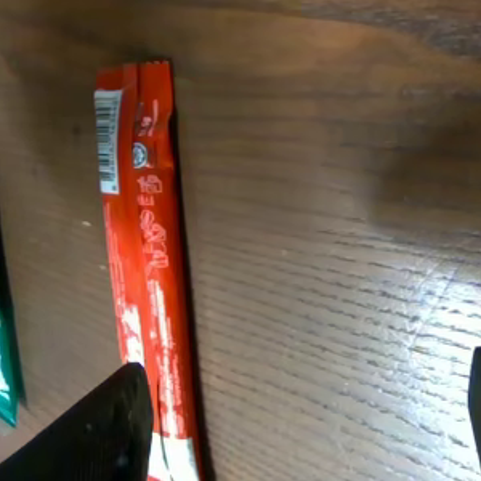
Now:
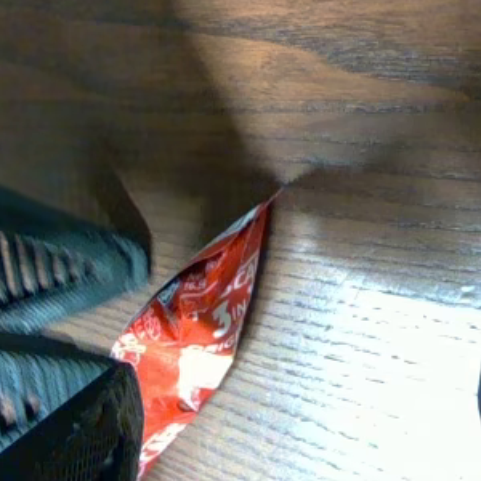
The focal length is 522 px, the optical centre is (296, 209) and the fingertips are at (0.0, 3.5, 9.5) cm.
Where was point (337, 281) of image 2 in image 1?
[426, 271]
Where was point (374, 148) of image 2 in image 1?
[475, 135]
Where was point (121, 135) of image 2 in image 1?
[202, 120]
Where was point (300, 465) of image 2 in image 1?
[376, 457]
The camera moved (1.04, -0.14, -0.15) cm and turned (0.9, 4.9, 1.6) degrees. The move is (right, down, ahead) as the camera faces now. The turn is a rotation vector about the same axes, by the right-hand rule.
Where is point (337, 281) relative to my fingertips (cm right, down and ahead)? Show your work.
Same point in image 1: (426, 271)
Lens distortion: small
Without the rotation = (426, 271) rotated by (-0.9, -4.9, -1.6) degrees = (381, 275)
Shift in x = 381 - 337 = 44 px
Pixels from centre = 381 - 296 = 85 px
Depth = (focal length · move right - pixels from centre · move ahead) / shift = (522 · 1.04 - 85 · (-0.15)) / 44 = (542.88 - (-12.75)) / 44 = 555.63 / 44 = 12.6 cm
Right of the camera = (x - centre x) · depth / focal length = (337 - 296) · 12.6 / 522 = 1.0 cm
Down from the camera = (y - centre y) · depth / focal length = (281 - 209) · 12.6 / 522 = 1.7 cm
Offset = (right, down, depth) - fingertips = (1.0, 1.7, 12.6) - (0.0, 3.5, 9.5) = (1.0, -1.8, 3.1) cm
Between the fingers? no
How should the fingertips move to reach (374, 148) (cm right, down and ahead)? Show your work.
Same point in image 1: (475, 135)
Lens distortion: small
Without the rotation = (475, 135) rotated by (-0.9, -4.9, -1.6) degrees = (424, 141)
Shift in x = 424 - 374 = 50 px
Pixels from centre = 424 - 296 = 128 px
Depth = (focal length · move right - pixels from centre · move ahead) / shift = (522 · 1.04 - 128 · (-0.15)) / 50 = (542.88 - (-19.2)) / 50 = 562.08 / 50 = 11.2 cm
Right of the camera = (x - centre x) · depth / focal length = (374 - 296) · 11.2 / 522 = 1.7 cm
Down from the camera = (y - centre y) · depth / focal length = (148 - 209) · 11.2 / 522 = -1.3 cm
Offset = (right, down, depth) - fingertips = (1.7, -1.3, 11.2) - (0.0, 3.5, 9.5) = (1.7, -4.8, 1.7) cm
Between the fingers? no
